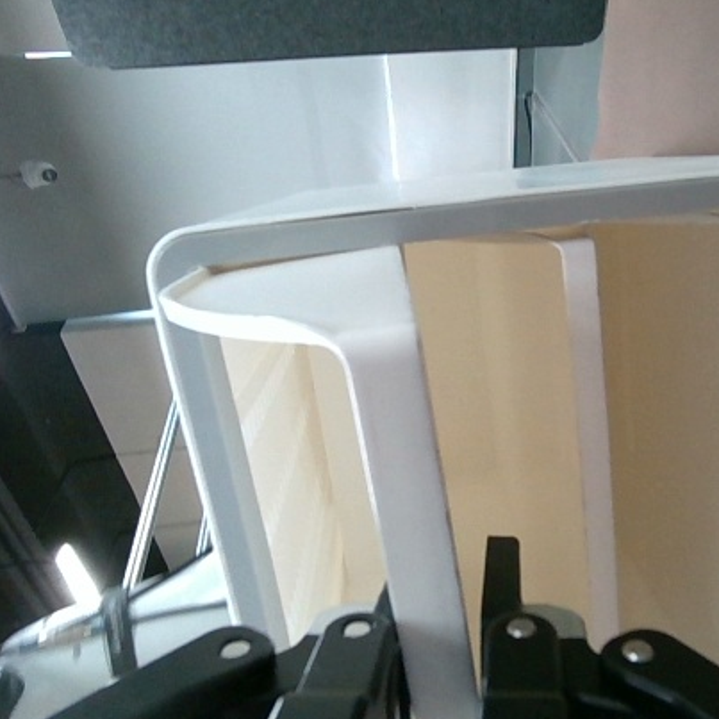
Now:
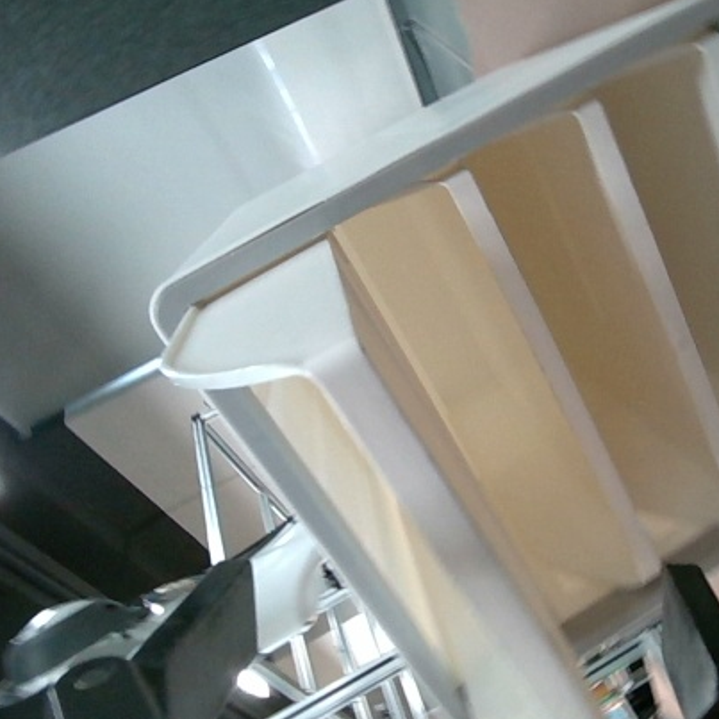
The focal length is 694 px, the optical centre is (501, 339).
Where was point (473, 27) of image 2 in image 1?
[611, 107]
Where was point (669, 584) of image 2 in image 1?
on the gripper
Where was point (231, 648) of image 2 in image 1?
on the gripper
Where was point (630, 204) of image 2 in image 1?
out of view
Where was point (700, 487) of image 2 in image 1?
hidden
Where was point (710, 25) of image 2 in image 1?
out of view
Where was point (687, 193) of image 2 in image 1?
out of view
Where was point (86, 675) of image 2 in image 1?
on the gripper
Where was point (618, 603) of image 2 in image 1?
out of view
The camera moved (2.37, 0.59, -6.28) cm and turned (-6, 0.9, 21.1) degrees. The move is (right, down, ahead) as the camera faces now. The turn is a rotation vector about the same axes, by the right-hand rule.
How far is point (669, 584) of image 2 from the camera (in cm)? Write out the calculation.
Match in image 1: it moves with the camera, so can't triangulate
Estimated depth ~ 14.4 cm
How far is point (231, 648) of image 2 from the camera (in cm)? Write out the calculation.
Match in image 1: it moves with the camera, so can't triangulate
Estimated depth ~ 13.8 cm
